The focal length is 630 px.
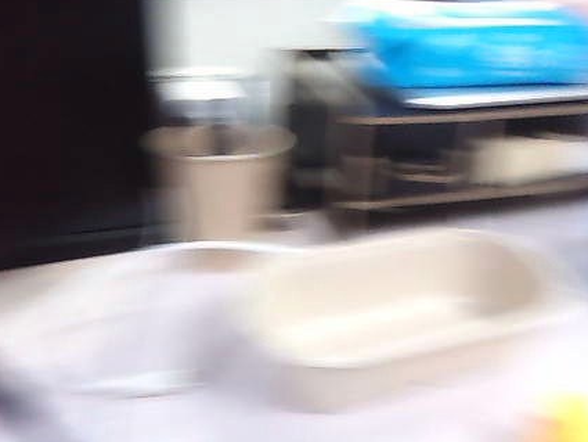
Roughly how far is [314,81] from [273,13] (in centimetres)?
17.1

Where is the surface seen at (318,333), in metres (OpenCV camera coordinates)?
(0.016, 0.071, 0.396)

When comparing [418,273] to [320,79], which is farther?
[320,79]

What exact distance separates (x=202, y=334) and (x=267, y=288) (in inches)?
2.20

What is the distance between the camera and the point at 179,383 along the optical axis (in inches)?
13.88

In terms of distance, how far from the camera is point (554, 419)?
31.5 cm

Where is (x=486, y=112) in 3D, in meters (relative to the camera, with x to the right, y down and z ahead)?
(0.144, -0.081, 0.463)

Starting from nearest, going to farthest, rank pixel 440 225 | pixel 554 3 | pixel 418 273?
pixel 418 273 < pixel 440 225 < pixel 554 3

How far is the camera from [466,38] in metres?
0.47

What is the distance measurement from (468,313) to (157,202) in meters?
0.27

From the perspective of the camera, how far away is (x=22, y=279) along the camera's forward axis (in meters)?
0.46

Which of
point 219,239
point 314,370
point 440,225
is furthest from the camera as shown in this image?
point 440,225

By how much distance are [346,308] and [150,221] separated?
0.635ft

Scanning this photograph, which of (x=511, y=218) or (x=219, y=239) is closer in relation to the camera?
(x=219, y=239)

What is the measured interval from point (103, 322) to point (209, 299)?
0.223ft

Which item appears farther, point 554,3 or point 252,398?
point 554,3

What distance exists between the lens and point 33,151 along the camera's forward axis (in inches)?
15.21

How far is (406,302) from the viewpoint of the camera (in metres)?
0.42

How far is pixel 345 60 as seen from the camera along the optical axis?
0.57 meters

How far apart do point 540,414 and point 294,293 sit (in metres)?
0.16

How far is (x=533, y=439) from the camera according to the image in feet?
1.01

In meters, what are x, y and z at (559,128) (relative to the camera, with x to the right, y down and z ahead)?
(0.232, -0.082, 0.534)

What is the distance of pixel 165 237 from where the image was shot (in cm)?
50.2
